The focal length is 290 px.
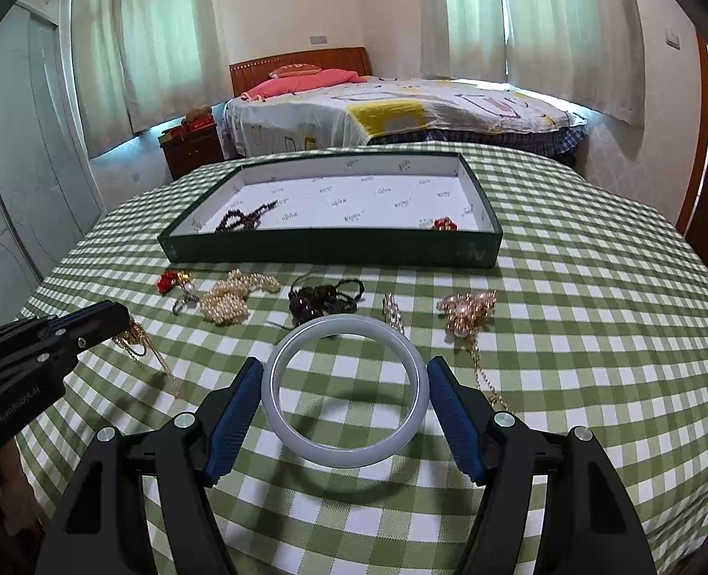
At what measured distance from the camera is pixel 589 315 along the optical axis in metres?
0.17

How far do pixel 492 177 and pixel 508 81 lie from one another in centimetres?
163.8

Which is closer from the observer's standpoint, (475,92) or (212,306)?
(212,306)

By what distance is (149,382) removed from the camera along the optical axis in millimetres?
166

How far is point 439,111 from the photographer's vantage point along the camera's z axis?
26.40 inches

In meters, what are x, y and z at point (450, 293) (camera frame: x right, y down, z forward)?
(0.072, 0.004, 0.209)

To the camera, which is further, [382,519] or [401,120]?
[401,120]

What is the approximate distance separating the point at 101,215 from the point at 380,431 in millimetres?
2877

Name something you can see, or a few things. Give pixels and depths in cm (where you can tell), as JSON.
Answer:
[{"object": "table", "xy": [582, 343], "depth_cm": 15.7}, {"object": "bed", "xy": [393, 111], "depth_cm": 61.7}, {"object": "tray", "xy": [327, 256], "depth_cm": 24.1}, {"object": "bangle", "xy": [345, 390]}, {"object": "brooch", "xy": [444, 225]}]

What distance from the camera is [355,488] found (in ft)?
0.38

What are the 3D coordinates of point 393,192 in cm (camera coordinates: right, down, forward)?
(4.8, -11.6, 34.1)

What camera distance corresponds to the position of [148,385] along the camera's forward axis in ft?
0.54

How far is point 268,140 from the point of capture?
1.14 metres

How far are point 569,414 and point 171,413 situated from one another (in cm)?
24.4

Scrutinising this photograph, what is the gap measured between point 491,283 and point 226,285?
21.0 cm

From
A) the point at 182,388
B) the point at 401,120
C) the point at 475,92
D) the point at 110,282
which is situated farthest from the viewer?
the point at 475,92

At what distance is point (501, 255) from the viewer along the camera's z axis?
236 mm

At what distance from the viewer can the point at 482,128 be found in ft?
2.49
